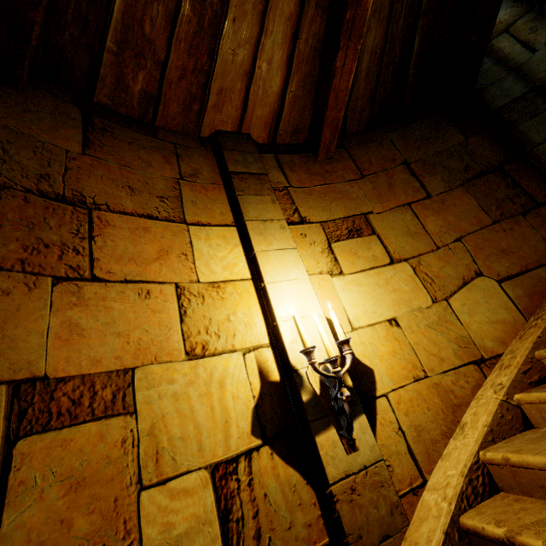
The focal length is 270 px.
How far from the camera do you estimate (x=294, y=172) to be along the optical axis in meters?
3.62

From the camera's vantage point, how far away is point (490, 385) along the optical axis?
2.23 m

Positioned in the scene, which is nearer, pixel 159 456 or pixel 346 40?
pixel 159 456

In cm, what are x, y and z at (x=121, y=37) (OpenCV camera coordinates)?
(-135, -210, 243)

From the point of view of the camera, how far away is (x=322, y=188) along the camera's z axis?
3.55m

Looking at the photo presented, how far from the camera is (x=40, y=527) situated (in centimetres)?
116

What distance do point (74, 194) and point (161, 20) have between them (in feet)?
5.74

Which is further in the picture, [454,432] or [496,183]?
[496,183]

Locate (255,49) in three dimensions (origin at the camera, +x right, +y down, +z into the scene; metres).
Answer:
(-0.18, -2.30, 2.81)

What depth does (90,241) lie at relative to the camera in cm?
198

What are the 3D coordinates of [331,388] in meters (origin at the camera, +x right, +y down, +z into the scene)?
(0.44, 0.88, 2.07)

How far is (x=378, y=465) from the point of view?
1.92 m

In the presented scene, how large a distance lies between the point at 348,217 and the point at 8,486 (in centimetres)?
339

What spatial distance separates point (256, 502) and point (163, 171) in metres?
2.89

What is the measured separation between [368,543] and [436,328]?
186 centimetres

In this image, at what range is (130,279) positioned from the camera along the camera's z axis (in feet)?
6.59

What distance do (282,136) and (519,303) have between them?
11.1ft

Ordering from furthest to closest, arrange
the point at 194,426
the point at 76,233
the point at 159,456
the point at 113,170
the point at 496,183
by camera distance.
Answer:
the point at 496,183 → the point at 113,170 → the point at 76,233 → the point at 194,426 → the point at 159,456

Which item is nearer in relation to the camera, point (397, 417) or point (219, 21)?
point (397, 417)

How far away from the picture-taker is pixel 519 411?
2.01 m

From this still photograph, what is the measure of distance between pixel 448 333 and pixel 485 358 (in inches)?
14.7

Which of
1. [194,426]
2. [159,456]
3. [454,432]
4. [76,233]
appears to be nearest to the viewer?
[159,456]

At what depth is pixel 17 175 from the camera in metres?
1.87
